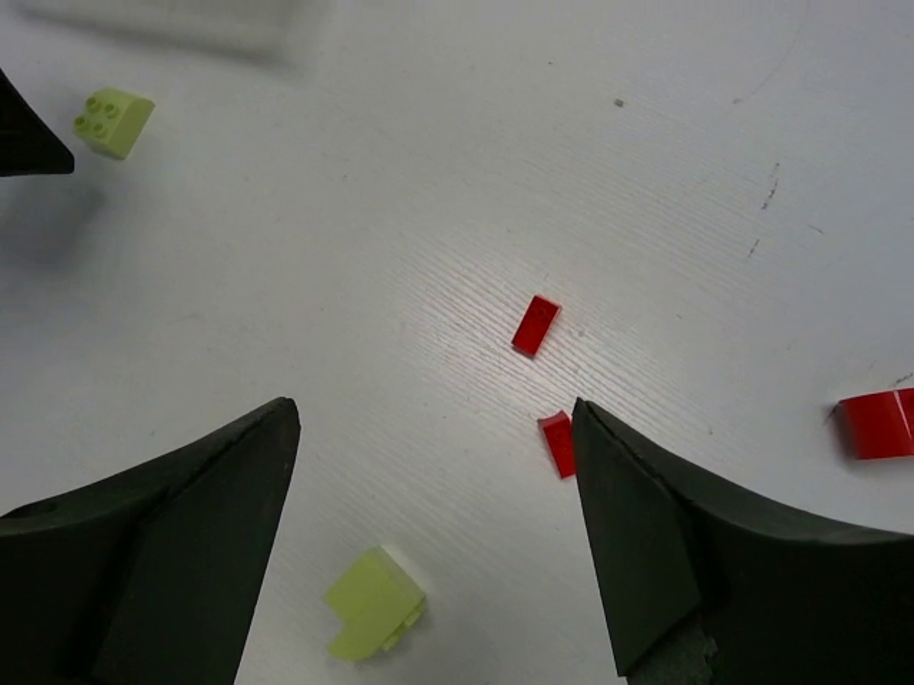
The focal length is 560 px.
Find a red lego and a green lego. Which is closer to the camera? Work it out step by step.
Red lego: pixel (540, 314), depth ~ 32.4 cm
Green lego: pixel (109, 124), depth ~ 38.6 cm
Compare the depths: 32.4 < 38.6
Answer: red lego
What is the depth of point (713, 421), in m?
0.315
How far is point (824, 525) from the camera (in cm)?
7.1
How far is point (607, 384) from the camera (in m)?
0.326
